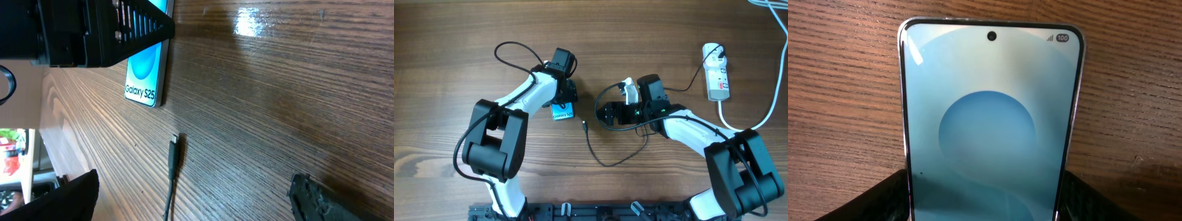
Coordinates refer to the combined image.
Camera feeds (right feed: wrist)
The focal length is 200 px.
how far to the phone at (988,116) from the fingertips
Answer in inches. 1.4
